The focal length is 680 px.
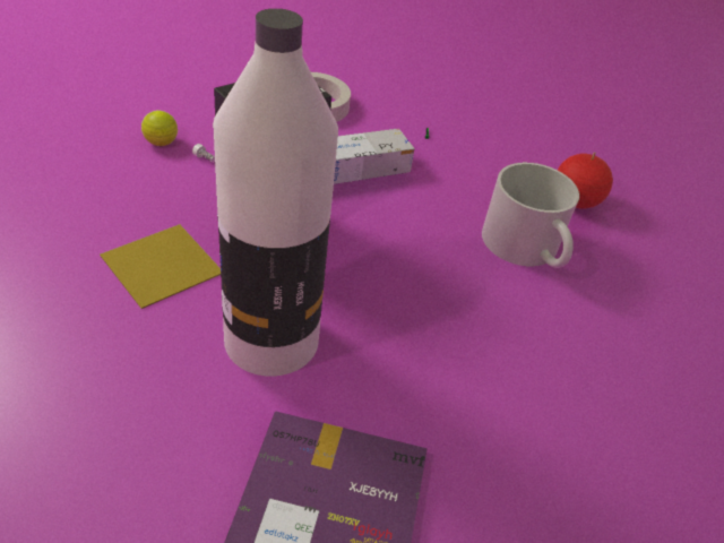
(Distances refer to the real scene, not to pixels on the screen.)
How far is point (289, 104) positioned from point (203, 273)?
295mm

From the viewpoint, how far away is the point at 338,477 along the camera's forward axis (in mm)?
536

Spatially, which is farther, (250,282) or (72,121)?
(72,121)

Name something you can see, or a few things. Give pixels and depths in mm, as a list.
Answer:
- bottle (274,201): 479 mm
- tile (161,265): 698 mm
- ball (160,128): 821 mm
- mug (526,225): 724 mm

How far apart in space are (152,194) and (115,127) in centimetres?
14.8

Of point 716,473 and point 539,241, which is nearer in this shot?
point 716,473

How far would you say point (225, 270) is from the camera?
55.1 cm

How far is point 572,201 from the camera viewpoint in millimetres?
746

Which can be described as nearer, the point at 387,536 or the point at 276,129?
the point at 276,129

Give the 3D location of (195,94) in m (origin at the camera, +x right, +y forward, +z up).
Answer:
(-0.230, 0.948, 0.245)

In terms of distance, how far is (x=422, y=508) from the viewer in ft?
1.761

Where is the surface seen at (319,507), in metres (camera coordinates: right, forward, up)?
(-0.032, 0.517, -0.179)

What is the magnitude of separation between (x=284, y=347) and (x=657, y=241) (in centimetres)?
49.6

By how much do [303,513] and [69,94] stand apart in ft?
2.204

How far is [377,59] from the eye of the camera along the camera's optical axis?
108.6cm

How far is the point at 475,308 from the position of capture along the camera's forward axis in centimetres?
70.4

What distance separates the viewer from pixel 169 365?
61.2cm

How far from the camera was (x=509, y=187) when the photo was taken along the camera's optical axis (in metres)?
0.788
